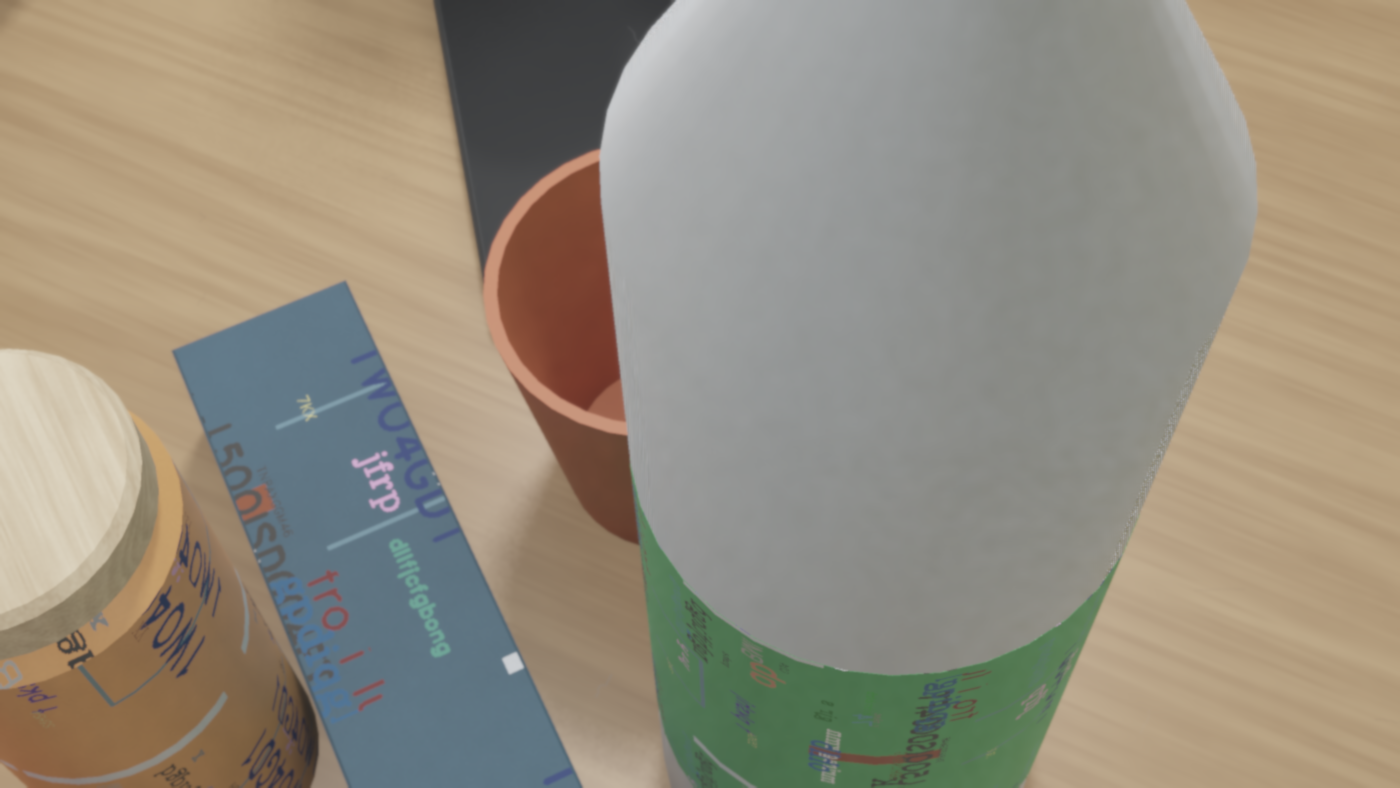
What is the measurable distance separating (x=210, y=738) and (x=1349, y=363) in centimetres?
30.8

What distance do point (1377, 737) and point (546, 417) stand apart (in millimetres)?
214

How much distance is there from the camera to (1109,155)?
0.217m

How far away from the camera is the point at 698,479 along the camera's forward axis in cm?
26.9

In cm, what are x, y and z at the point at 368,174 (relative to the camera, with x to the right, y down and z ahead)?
(-9.5, -6.3, 54.1)

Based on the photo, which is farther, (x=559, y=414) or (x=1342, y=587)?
(x=1342, y=587)

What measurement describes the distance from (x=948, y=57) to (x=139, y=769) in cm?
24.3

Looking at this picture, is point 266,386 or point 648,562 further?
point 266,386

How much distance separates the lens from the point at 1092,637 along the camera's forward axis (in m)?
0.468

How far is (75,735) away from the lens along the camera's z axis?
1.147 feet

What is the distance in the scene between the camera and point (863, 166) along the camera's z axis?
0.214 m

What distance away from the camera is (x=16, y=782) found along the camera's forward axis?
45.5 centimetres

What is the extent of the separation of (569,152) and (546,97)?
0.021 meters

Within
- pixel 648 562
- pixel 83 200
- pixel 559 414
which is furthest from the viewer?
pixel 83 200

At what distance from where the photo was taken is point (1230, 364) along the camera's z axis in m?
0.505

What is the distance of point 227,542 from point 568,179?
0.135 m

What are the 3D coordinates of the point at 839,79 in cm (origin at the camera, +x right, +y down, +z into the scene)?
(1.6, -3.5, 21.1)

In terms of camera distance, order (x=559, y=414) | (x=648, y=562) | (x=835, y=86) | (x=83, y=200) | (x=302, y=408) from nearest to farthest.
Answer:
1. (x=835, y=86)
2. (x=648, y=562)
3. (x=559, y=414)
4. (x=302, y=408)
5. (x=83, y=200)

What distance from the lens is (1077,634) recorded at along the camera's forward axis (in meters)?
0.323

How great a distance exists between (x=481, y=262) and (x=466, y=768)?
0.156 meters

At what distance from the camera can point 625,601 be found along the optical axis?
47.5 centimetres

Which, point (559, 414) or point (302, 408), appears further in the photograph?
point (302, 408)

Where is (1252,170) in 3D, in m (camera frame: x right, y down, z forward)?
(0.073, -0.030, 0.250)
